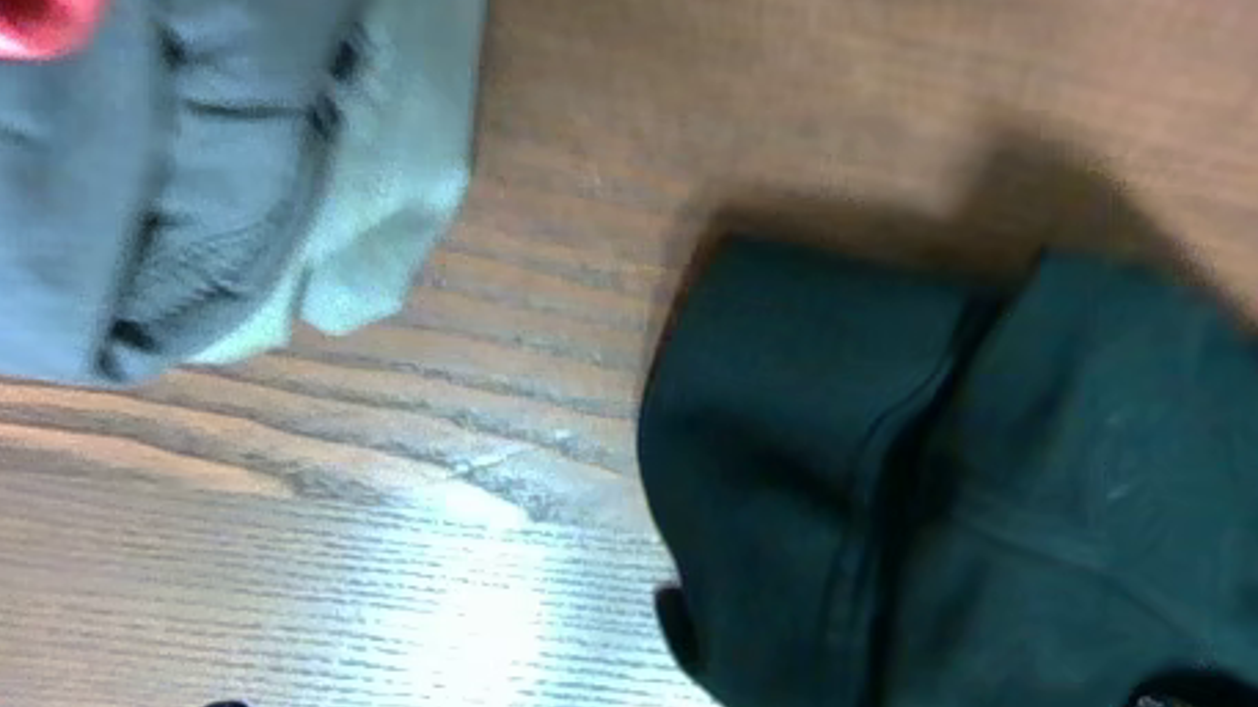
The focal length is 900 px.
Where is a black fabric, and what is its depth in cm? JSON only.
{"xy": [1039, 513], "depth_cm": 21.2}
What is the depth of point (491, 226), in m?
0.221
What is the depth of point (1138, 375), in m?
0.205
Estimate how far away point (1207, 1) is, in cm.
22.4
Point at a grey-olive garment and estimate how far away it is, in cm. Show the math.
Location: (61, 204)
Edge pixels: (105, 17), (105, 383)
Apparent span = 383 - 17 = 366 px
Actual span ≈ 6.8 cm
Distance from the camera = focal length * actual span / apparent span = 900 * 6.8 / 366 = 16.7 cm
